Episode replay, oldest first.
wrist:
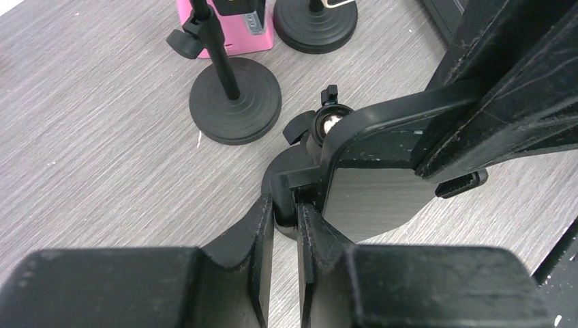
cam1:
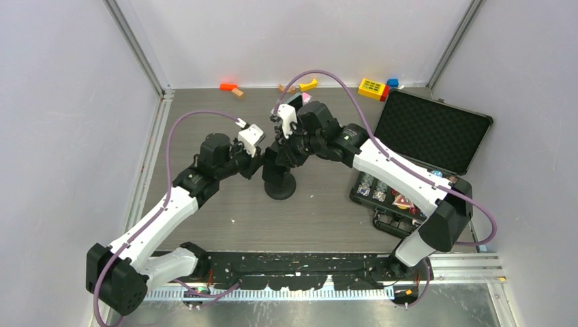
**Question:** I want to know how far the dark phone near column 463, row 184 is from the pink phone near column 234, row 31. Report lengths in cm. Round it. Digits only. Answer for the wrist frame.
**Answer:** 30

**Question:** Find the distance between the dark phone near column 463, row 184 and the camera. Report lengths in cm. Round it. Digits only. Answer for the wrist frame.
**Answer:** 14

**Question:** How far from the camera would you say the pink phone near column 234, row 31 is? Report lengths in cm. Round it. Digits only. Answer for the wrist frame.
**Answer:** 34

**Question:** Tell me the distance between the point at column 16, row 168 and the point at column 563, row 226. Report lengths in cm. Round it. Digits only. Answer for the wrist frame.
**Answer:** 64

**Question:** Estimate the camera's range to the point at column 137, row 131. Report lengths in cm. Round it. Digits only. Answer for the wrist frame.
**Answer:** 36

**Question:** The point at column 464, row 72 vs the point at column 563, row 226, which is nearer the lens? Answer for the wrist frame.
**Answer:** point at column 464, row 72

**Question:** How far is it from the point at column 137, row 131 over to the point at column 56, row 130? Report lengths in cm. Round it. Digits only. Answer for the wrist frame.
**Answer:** 10

